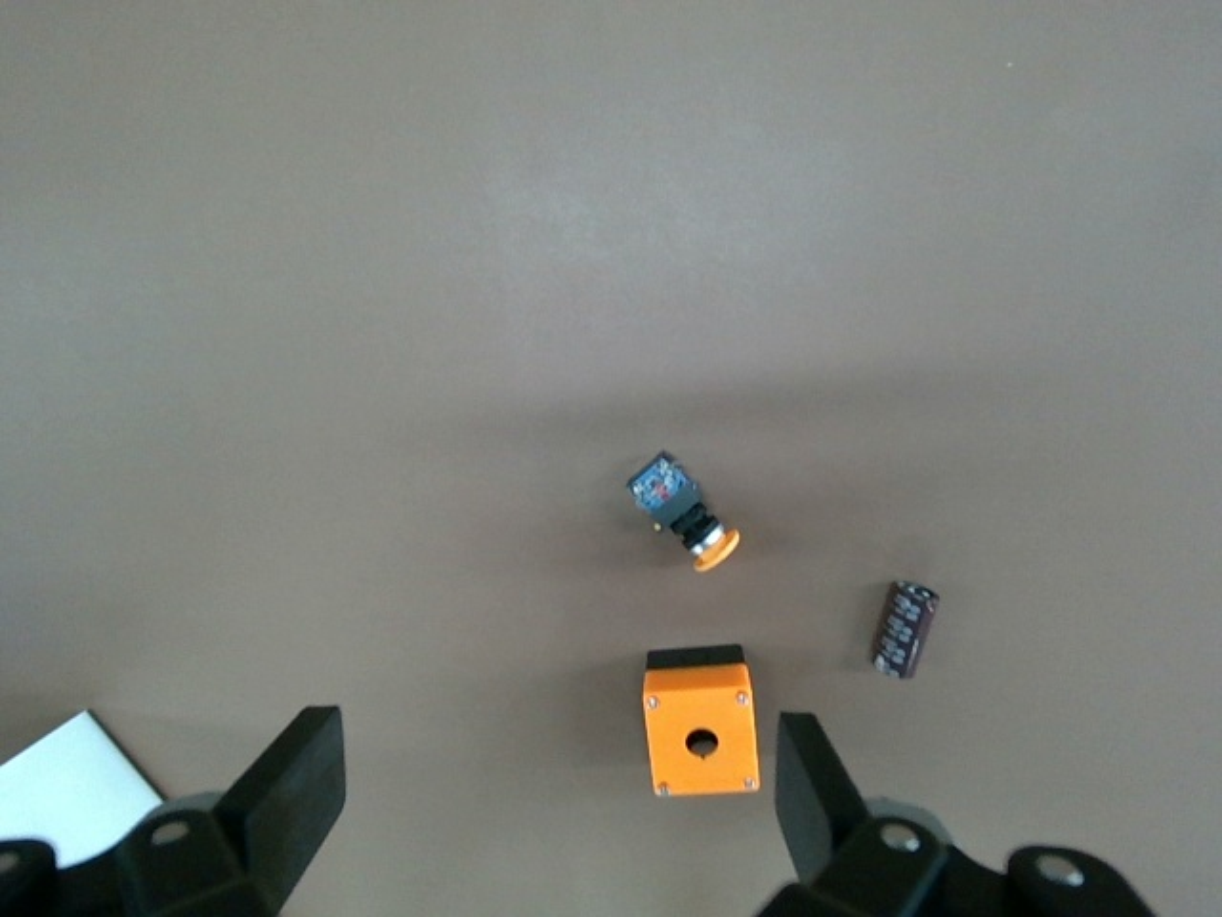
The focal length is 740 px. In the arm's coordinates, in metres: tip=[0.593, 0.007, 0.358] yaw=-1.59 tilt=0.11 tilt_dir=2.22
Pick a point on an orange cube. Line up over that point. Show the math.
Orange cube: pixel (699, 725)
Spot straight below the gripper: (640, 453)
Offset right in the image ≈ 0.041 m
Offset up in the image ≈ -0.173 m
Image right, in the arm's axes = (cos(yaw), sin(yaw)) = (cos(-1.59), sin(-1.59)) = (-0.019, -1.000)
Image up, in the arm's axes = (-sin(yaw), cos(yaw)) = (1.000, -0.019)
Move = offset right · image right + offset up · image up = 0.041 · (-0.019, -1.000) + (-0.173) · (1.000, -0.019) = (-0.174, -0.038) m
Target = tip + move = (0.593, 0.007) + (-0.174, -0.038) = (0.419, -0.031) m
Distance to move = √((-0.174)² + (-0.038)²) = 0.178 m
Lined up before moving (within 0.02 m)? 0.178 ≥ 0.02, so no
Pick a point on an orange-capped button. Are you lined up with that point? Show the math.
Orange-capped button: pixel (682, 511)
Spot straight below the gripper: (640, 453)
Offset right in the image ≈ 0.030 m
Offset up in the image ≈ -0.034 m
Image right, in the arm's axes = (cos(yaw), sin(yaw)) = (cos(-1.59), sin(-1.59)) = (-0.019, -1.000)
Image up, in the arm's axes = (-sin(yaw), cos(yaw)) = (1.000, -0.019)
Move = offset right · image right + offset up · image up = 0.030 · (-0.019, -1.000) + (-0.034) · (1.000, -0.019) = (-0.035, -0.029) m
Target = tip + move = (0.593, 0.007) + (-0.035, -0.029) = (0.558, -0.022) m
Distance to move = √((-0.035)² + (-0.029)²) = 0.045 m
Lined up (within 0.02 m)? 0.045 ≥ 0.02, so no
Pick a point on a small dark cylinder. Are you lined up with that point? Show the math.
Small dark cylinder: pixel (907, 631)
Spot straight below the gripper: (640, 453)
Offset right in the image ≈ 0.182 m
Offset up in the image ≈ -0.119 m
Image right, in the arm's axes = (cos(yaw), sin(yaw)) = (cos(-1.59), sin(-1.59)) = (-0.019, -1.000)
Image up, in the arm's axes = (-sin(yaw), cos(yaw)) = (1.000, -0.019)
Move = offset right · image right + offset up · image up = 0.182 · (-0.019, -1.000) + (-0.119) · (1.000, -0.019) = (-0.122, -0.180) m
Target = tip + move = (0.593, 0.007) + (-0.122, -0.180) = (0.471, -0.173) m
Distance to move = √((-0.122)² + (-0.180)²) = 0.217 m
Lined up (within 0.02 m)? 0.217 ≥ 0.02, so no
